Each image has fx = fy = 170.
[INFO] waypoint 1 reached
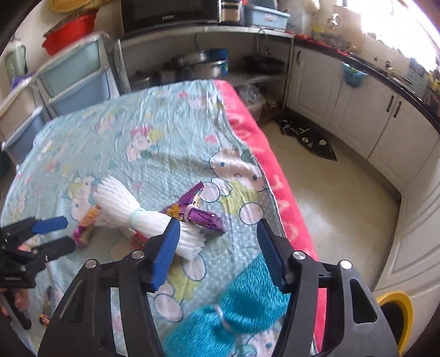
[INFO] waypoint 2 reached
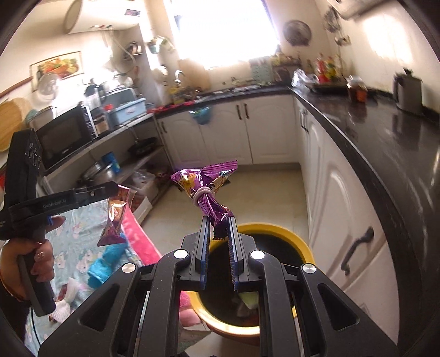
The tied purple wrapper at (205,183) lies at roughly 0.14m from the camera.
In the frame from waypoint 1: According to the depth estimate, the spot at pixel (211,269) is 0.16m from the camera.
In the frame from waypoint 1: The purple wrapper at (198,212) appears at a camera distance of 0.16m.
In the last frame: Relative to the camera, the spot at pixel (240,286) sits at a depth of 0.07m.
